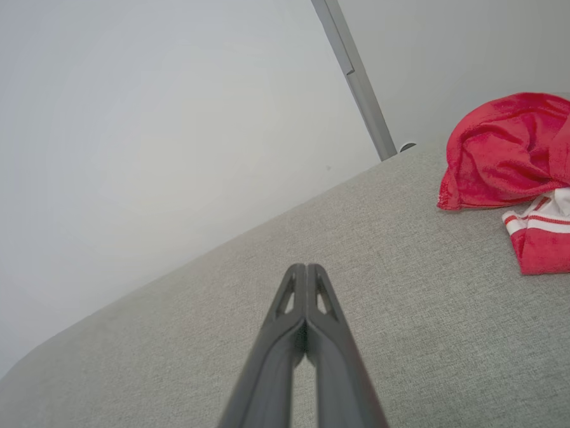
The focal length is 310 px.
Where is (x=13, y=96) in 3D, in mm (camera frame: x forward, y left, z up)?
(535, 457, 197)

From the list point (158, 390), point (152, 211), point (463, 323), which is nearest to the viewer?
point (463, 323)

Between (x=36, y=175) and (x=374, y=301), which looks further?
(x=36, y=175)

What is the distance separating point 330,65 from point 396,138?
196 mm

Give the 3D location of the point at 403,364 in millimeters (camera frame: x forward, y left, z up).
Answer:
(181, -71, -91)

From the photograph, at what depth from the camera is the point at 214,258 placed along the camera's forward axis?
432 millimetres

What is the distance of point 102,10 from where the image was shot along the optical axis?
1.585 ft

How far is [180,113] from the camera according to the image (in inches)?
22.23

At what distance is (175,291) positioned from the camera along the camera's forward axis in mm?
419

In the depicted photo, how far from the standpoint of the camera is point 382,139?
60.3 cm

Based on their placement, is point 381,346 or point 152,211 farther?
point 152,211

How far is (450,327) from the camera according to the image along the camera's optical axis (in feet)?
0.598

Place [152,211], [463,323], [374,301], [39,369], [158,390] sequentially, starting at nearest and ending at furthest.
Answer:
[463,323]
[374,301]
[158,390]
[39,369]
[152,211]

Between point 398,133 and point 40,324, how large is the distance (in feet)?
2.934

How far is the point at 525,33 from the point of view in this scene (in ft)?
1.677

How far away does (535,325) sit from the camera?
0.517ft

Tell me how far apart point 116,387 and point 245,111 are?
0.446 meters

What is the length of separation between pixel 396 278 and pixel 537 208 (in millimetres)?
109

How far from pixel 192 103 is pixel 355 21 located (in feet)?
1.013

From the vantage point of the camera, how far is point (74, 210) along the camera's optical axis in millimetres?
645

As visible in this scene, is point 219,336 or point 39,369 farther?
point 39,369

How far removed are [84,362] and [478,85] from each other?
2.536 feet

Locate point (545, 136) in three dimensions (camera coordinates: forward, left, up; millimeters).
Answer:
(213, -189, 56)
